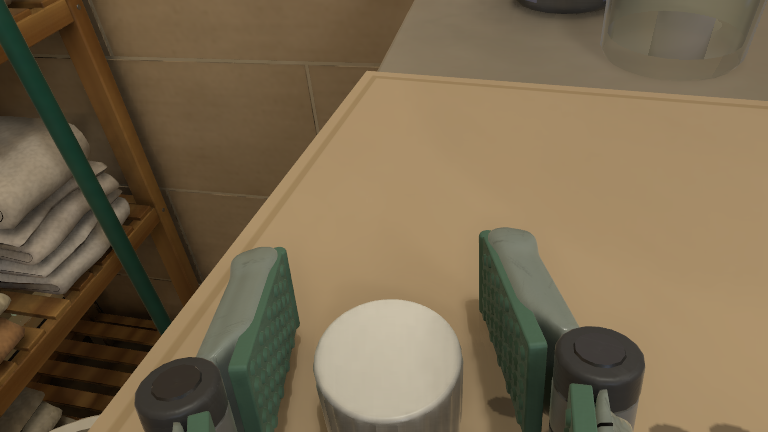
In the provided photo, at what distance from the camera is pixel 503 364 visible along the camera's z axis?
0.404 feet

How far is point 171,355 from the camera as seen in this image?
156 mm

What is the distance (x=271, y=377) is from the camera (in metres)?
0.120

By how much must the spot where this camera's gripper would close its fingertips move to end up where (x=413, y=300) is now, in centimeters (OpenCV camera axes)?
(0.8, 0.3, 3.0)

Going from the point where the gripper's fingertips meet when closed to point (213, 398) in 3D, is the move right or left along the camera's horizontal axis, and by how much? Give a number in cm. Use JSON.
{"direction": "left", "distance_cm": 3.0}

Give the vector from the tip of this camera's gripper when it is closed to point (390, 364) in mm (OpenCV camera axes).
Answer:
(1, 9, -15)

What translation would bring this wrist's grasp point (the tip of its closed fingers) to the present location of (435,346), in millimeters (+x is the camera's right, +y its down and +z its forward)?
(10, 6, -12)

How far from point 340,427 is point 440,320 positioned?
3.2cm

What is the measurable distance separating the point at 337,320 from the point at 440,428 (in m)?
0.033

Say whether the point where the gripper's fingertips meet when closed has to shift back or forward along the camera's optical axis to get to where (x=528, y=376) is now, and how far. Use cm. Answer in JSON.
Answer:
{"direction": "back", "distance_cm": 3.0}

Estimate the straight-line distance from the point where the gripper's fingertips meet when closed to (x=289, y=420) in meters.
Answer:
0.037

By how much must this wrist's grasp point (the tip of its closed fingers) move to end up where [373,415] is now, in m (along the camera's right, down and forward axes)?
(-0.003, 0.017, -0.024)

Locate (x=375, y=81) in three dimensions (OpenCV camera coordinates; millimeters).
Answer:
(-4, -67, 278)

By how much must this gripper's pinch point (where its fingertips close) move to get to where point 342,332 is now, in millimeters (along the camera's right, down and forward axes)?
(-10, 4, -8)

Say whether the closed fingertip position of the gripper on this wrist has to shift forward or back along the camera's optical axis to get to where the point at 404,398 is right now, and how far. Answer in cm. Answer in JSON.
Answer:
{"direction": "back", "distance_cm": 2.2}

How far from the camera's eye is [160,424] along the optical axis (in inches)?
3.67

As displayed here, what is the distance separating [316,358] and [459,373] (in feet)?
0.102

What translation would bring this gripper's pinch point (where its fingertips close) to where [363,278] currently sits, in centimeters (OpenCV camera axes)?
(-0.7, -0.3, 3.9)

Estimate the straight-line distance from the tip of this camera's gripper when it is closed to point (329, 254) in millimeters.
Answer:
53

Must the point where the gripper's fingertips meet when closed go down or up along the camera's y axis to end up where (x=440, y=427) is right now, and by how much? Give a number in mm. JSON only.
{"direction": "down", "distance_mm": 22}
